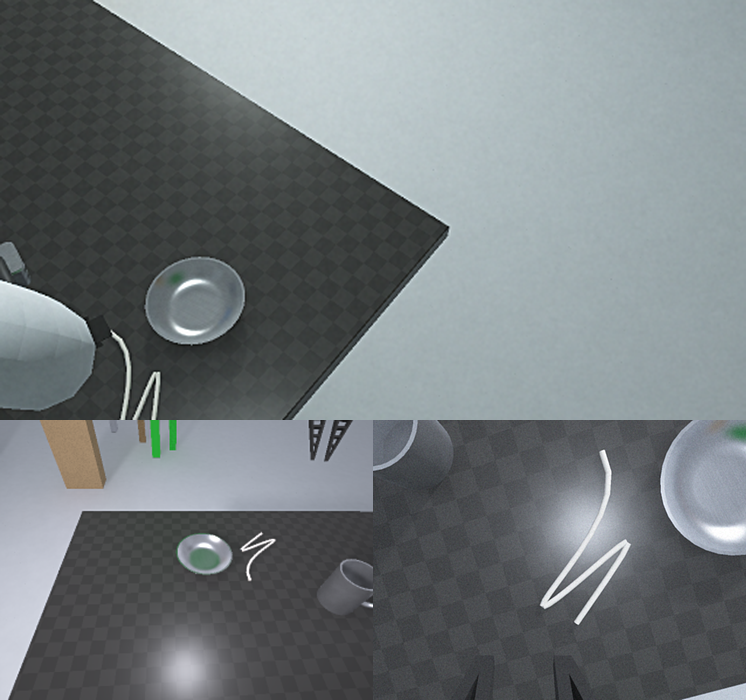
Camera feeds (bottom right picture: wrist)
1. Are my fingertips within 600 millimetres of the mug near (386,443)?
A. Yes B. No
A
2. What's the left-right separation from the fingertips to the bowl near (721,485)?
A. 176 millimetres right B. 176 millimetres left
A
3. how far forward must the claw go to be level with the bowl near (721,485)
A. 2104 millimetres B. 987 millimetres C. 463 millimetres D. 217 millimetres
D
